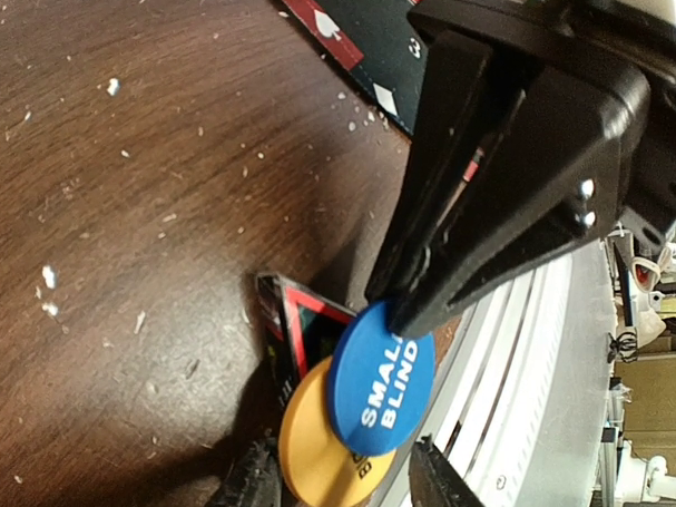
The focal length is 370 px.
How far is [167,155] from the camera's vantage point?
0.09 metres

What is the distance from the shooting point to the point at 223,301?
9.4 centimetres

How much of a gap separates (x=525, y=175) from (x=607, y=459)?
0.74 metres

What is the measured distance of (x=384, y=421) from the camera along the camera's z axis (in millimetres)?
99

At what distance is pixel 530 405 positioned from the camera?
0.23 metres

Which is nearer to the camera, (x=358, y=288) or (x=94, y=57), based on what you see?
(x=94, y=57)

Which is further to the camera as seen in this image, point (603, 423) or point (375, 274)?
point (603, 423)

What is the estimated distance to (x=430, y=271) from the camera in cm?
8.9

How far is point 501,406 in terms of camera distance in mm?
195

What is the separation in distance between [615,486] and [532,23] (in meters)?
0.91

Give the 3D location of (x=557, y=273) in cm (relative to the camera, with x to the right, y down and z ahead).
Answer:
(20.5, 1.7, 30.9)

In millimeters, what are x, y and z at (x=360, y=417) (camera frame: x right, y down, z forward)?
(6, 43, 93)

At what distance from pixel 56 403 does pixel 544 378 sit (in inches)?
11.75

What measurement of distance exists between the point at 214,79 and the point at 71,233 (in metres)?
0.06

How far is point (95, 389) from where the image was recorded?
67 millimetres

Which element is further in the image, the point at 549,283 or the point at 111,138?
the point at 549,283

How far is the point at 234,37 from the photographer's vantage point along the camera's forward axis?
10.7 centimetres

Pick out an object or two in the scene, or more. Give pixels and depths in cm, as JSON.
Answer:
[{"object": "black triangular marker", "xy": [296, 331], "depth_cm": 9.5}, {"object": "blue disc", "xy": [382, 377], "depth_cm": 9.9}, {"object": "orange disc", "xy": [322, 454], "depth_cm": 8.8}]
